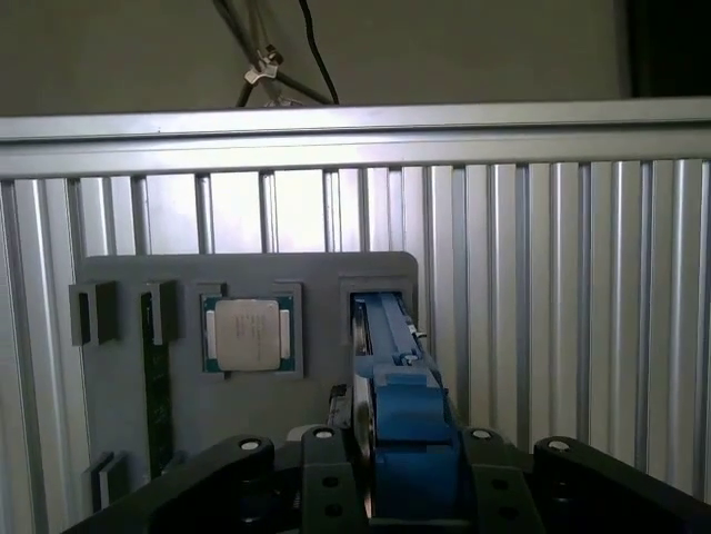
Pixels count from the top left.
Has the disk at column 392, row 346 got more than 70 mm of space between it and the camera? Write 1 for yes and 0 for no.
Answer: 1
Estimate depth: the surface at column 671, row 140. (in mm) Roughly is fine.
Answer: 279 mm
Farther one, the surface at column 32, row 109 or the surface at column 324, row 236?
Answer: The surface at column 32, row 109
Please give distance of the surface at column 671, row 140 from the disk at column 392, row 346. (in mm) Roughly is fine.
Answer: 244 mm
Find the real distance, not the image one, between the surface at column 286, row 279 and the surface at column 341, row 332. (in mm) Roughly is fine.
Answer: 46 mm
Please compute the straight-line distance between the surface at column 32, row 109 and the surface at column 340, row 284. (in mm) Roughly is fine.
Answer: 1195 mm
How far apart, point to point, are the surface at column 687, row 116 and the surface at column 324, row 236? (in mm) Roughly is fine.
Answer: 241 mm
